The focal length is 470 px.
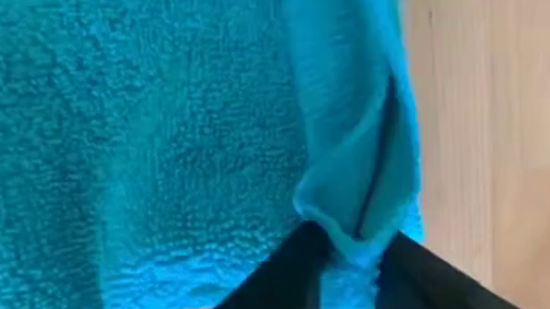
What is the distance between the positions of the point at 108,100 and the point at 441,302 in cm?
10.3

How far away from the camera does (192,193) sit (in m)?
0.14

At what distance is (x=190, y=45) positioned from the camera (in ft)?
0.44

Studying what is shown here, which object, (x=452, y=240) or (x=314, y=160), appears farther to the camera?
(x=452, y=240)

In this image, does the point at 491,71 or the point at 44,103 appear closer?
the point at 44,103

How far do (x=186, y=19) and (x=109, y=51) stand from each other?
23 mm

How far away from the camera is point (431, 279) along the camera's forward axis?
7.5 cm

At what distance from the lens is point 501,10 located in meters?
0.15

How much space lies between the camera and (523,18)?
0.16 metres

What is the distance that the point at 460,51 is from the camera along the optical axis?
154 mm

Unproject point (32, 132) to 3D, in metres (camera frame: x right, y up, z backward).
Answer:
(-0.065, 0.006, -0.130)

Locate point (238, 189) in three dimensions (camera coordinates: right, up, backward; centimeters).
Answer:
(-1.0, -1.0, -13.6)

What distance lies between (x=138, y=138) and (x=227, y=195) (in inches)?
1.15

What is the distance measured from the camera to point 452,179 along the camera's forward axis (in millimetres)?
155

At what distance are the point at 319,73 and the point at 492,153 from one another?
0.227 ft

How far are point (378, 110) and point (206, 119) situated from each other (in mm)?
48

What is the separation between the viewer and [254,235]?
136 millimetres

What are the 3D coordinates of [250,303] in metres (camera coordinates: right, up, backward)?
(-0.004, -0.022, -0.068)

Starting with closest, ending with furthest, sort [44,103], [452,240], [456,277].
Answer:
1. [456,277]
2. [44,103]
3. [452,240]

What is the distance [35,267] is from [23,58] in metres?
0.06

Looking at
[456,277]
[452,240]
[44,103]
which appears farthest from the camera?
[452,240]

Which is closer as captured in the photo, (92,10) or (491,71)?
(92,10)

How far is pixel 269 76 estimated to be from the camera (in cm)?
13.6
